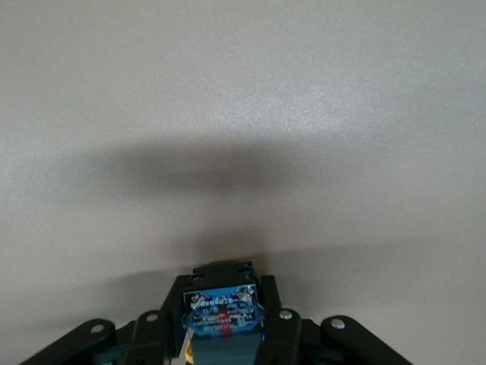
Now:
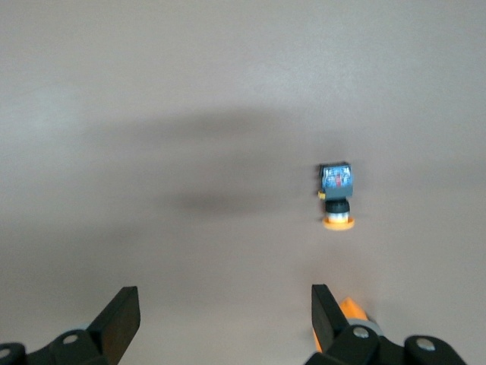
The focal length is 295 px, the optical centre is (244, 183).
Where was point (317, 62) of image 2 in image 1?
[148, 47]
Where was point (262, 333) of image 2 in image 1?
out of view
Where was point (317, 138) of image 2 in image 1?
[175, 215]
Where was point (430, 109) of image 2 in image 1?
[417, 133]
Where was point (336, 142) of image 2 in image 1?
[218, 220]
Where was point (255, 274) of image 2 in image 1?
out of view
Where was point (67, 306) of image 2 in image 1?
out of view
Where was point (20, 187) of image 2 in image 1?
out of view
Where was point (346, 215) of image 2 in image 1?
out of view
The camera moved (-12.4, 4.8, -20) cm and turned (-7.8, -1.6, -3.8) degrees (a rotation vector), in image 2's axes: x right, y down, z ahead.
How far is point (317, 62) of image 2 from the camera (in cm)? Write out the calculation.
In image 1: (148, 47)
Lens distortion: small
Without the rotation = (148, 47) rotated by (7.8, 1.6, 3.8) degrees = (161, -10)
Parallax in x = 161 - 317 = -156 px
Pixels from centre = 161 - 244 = -83 px
Depth = (focal length * move right - pixels from centre * move ahead) / parallax = (295 * (-12.4) - (-83) * (-20)) / (-156) = (-3658 - 1660) / (-156) = -5318 / (-156) = 34.1 cm
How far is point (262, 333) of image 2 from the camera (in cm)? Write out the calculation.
In image 1: out of view, so can't triangulate
Estimated depth ~ 44.3 cm
